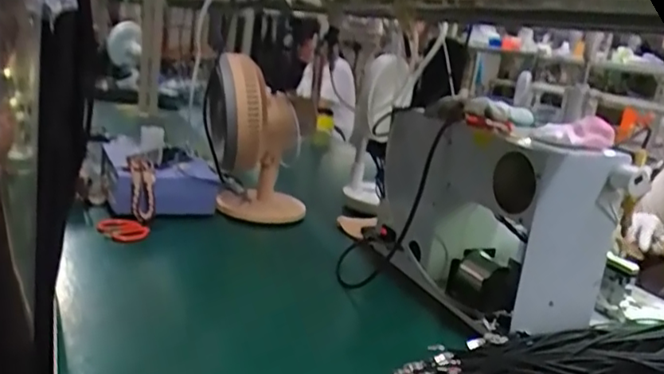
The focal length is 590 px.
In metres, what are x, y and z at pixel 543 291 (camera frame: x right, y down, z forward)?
(0.287, 0.142, 0.804)

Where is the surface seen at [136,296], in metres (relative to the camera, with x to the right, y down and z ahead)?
(-0.343, 0.192, 1.041)

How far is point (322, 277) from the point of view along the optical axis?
3.854 ft

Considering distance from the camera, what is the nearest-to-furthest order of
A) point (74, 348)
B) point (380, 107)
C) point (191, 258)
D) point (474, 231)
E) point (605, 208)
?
1. point (74, 348)
2. point (605, 208)
3. point (474, 231)
4. point (191, 258)
5. point (380, 107)

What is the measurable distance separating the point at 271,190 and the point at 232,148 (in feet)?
0.61

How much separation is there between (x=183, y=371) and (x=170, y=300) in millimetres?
164

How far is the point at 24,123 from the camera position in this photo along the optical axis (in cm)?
123.0

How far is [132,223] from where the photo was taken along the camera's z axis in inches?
40.16

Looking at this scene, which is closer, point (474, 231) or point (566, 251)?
point (566, 251)

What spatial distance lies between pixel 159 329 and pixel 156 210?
0.726 ft

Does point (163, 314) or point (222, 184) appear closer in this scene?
point (163, 314)

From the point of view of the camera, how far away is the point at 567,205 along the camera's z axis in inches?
30.31

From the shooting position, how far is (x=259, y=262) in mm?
1139

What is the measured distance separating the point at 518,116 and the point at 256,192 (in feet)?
1.96

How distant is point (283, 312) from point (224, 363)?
0.502ft

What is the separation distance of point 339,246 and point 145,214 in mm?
377

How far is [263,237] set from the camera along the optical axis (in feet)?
3.81

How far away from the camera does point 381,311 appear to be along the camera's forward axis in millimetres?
1159

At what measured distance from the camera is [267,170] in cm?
123.8

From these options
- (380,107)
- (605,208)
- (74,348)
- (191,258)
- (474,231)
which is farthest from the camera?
(380,107)

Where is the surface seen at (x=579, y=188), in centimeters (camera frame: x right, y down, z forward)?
(31.9, 0.2, 76.5)

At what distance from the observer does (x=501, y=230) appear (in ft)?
3.17

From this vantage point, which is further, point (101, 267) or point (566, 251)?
point (101, 267)
